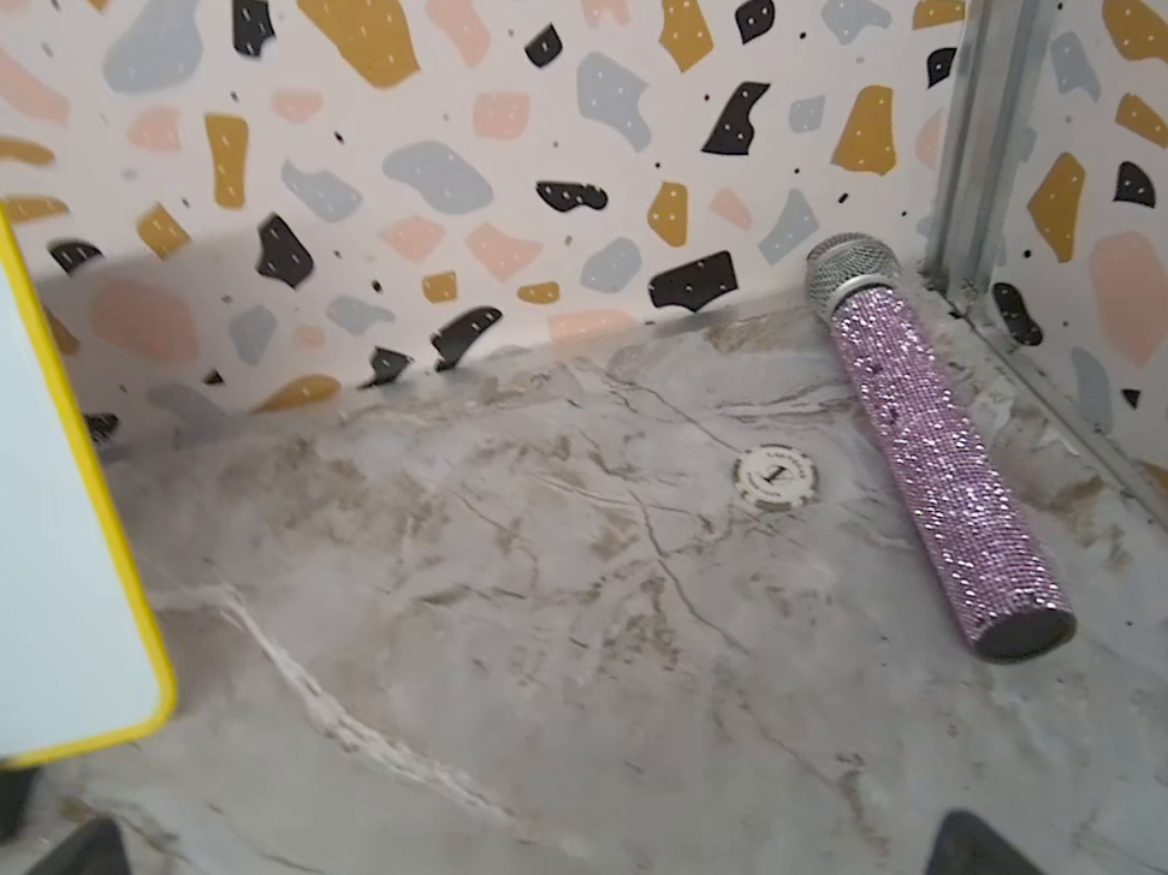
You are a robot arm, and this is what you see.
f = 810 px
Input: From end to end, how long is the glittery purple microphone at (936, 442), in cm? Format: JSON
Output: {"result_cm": 22.4}
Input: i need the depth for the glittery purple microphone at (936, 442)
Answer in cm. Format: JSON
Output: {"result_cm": 34.5}
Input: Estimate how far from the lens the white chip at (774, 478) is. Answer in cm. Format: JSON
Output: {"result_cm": 39.2}
